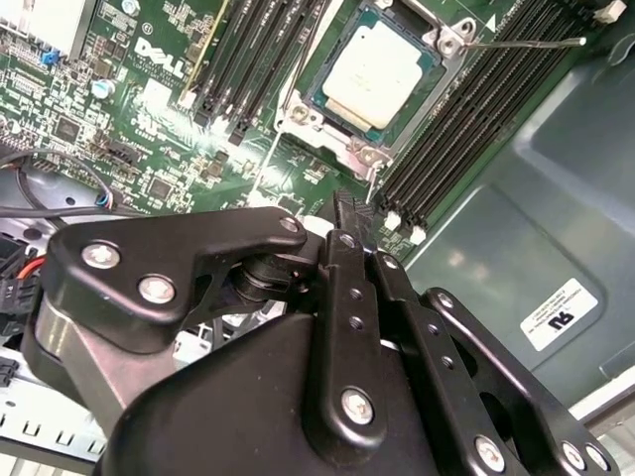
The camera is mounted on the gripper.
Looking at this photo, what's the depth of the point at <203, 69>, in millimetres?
Somewhere near 203 mm.
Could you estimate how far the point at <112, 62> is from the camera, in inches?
It's roughly 8 in from the lens.
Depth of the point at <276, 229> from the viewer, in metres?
About 0.11 m.
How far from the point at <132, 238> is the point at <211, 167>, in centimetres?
About 16 cm, straight-line.
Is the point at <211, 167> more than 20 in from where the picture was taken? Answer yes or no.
No.
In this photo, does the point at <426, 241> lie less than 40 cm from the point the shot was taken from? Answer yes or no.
Yes.
